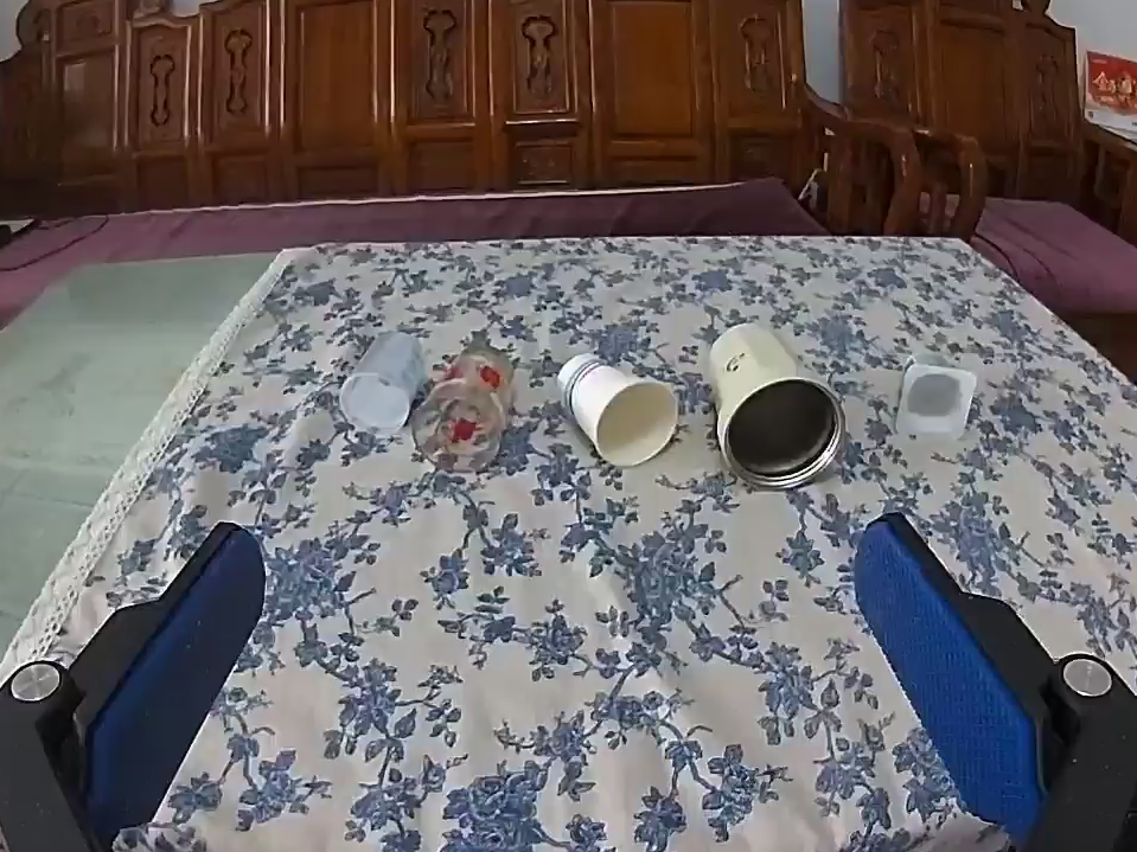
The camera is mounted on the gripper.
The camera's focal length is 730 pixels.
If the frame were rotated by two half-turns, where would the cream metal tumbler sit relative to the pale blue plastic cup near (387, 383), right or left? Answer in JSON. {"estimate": "right"}
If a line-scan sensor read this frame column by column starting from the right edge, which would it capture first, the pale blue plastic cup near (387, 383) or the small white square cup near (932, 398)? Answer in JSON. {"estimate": "the small white square cup"}
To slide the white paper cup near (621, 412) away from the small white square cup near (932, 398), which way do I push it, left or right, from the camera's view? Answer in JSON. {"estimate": "left"}
